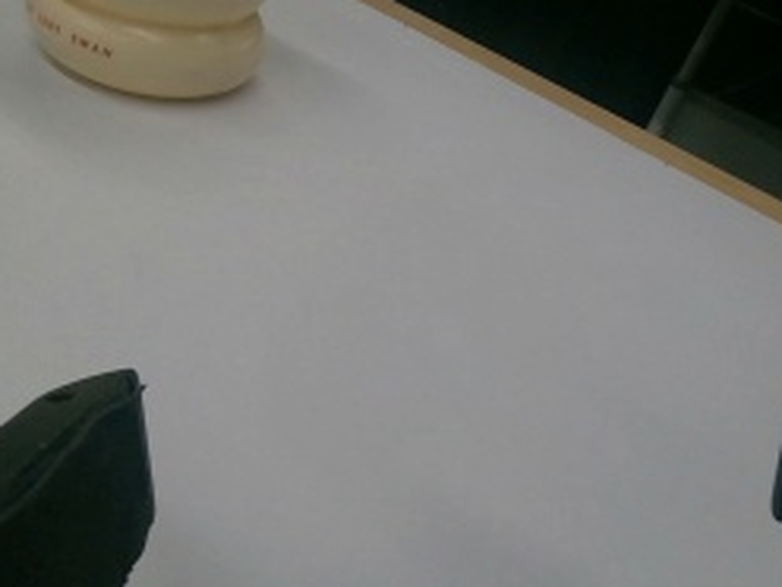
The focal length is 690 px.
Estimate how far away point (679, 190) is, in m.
0.391
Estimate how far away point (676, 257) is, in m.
0.332
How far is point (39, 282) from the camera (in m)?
0.209
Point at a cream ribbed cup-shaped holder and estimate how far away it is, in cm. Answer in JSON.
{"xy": [156, 33], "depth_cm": 28.2}
